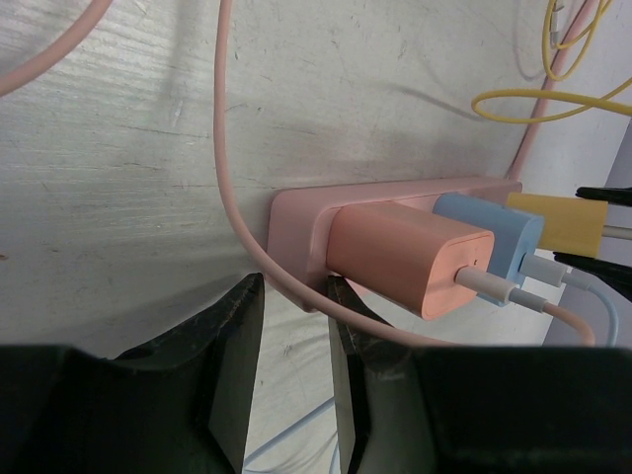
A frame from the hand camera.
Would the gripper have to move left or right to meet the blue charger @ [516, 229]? right
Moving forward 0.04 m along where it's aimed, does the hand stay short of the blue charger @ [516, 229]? Nope
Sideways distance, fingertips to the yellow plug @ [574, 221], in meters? right 0.130
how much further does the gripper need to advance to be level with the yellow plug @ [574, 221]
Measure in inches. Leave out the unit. 1.6
